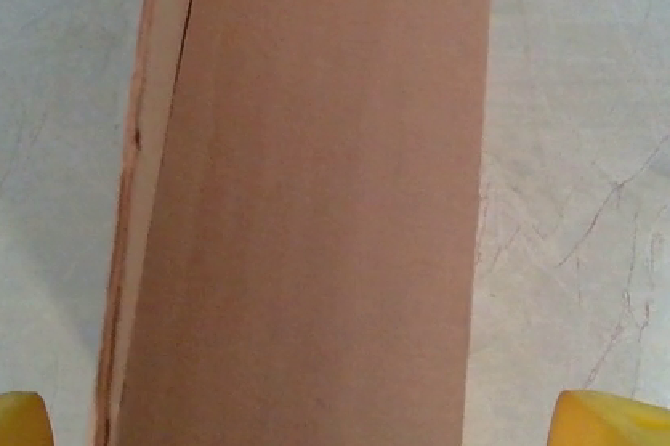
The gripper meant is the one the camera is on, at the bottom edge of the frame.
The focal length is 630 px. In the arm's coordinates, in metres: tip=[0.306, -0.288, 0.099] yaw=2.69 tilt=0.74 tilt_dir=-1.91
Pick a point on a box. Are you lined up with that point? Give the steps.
Box: pixel (282, 356)
Where the gripper would land if lowered vertically: (299, 429)
Error right in the image ≈ 0.001 m
Error up in the image ≈ 0.009 m
Image right, in the arm's axes = (cos(yaw), sin(yaw)) = (cos(2.69), sin(2.69)) = (-0.900, 0.436)
Image up, in the arm's axes = (-sin(yaw), cos(yaw)) = (-0.436, -0.900)
Move = error right × image right + error up × image up = 0.001 × (-0.900, 0.436) + 0.009 × (-0.436, -0.900) = (-0.005, -0.008) m
Goal = tip + move = (0.306, -0.288) + (-0.005, -0.008) = (0.301, -0.296) m
Length of the move = √((-0.005)² + (-0.008)²) = 0.009 m
Lined up (within 0.02 m)? 0.009 < 0.02, so yes
